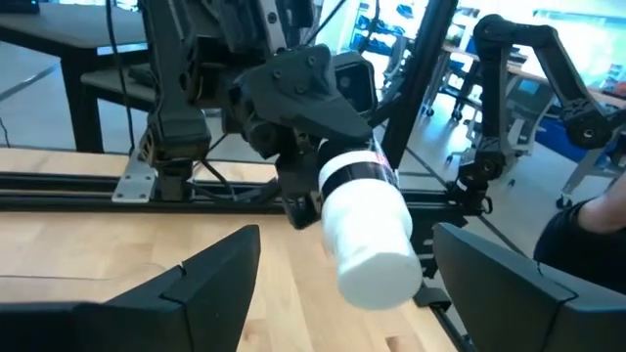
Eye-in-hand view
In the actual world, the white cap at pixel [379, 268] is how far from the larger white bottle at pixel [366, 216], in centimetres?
1.9 cm
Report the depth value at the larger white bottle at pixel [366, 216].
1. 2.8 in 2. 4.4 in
2
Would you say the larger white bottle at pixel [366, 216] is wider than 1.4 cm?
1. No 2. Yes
2
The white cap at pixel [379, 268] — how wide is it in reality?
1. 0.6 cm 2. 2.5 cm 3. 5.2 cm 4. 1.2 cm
2
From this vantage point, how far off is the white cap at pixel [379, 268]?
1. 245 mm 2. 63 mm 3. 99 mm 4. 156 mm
3
